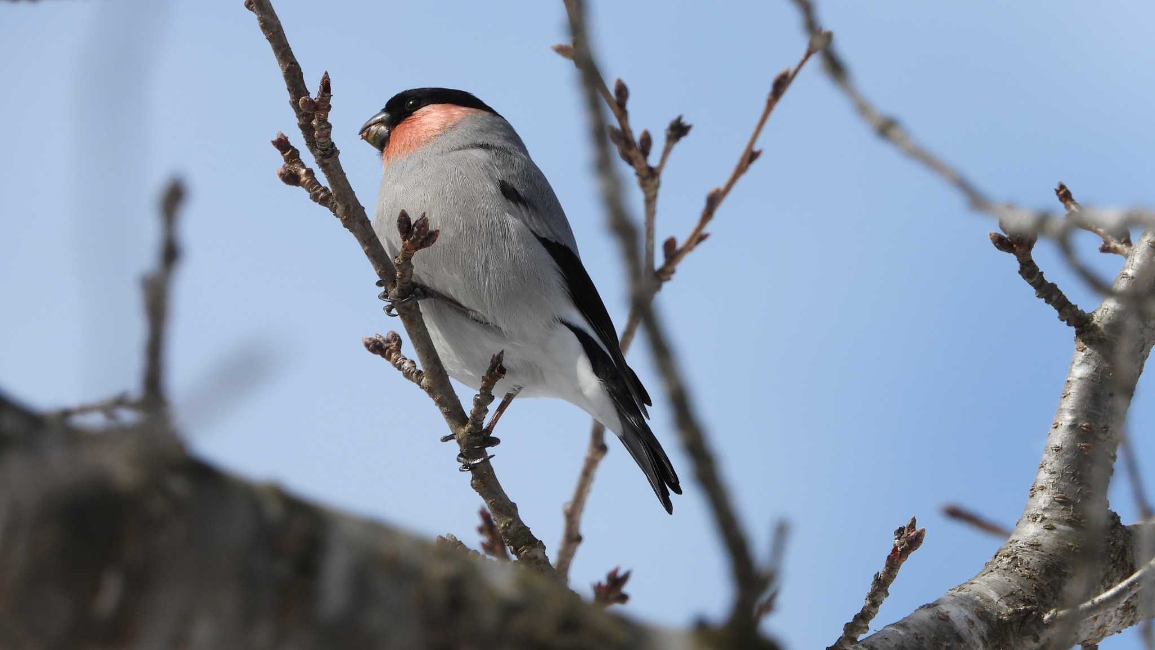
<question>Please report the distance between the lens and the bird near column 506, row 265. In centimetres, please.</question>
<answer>38.1 centimetres.</answer>
